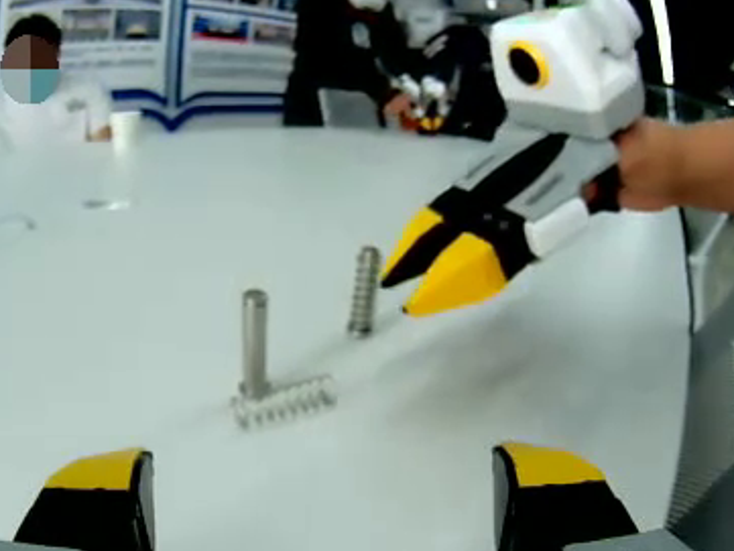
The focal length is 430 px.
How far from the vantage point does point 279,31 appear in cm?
237.5

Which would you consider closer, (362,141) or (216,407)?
(216,407)

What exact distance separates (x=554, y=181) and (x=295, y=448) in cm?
17.5

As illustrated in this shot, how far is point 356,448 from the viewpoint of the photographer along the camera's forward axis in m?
0.19

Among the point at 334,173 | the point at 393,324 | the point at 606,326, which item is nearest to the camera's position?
the point at 393,324

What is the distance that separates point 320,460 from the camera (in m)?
0.18

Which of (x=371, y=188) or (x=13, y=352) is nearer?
(x=13, y=352)

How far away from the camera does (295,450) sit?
0.18 m

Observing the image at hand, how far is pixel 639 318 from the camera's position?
35.1 cm

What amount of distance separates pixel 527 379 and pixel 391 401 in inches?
3.72

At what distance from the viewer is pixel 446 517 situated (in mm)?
159

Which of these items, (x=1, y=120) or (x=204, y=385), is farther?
(x=1, y=120)

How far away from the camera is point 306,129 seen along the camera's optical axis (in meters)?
1.29

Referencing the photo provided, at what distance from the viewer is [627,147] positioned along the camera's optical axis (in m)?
0.19

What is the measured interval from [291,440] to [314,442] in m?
0.01

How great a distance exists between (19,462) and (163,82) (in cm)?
237.9

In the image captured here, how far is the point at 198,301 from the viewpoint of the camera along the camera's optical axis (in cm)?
28.8

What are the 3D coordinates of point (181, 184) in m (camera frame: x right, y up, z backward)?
(-0.264, 0.131, -0.566)

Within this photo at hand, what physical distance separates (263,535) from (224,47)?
8.516 feet

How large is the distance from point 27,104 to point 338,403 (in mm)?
1310

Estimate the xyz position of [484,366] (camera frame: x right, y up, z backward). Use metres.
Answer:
(0.076, -0.058, -0.264)

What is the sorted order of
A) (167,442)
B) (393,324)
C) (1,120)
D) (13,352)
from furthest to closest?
(1,120)
(393,324)
(13,352)
(167,442)

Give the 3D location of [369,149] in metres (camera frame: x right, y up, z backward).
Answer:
(0.009, 0.312, -1.039)
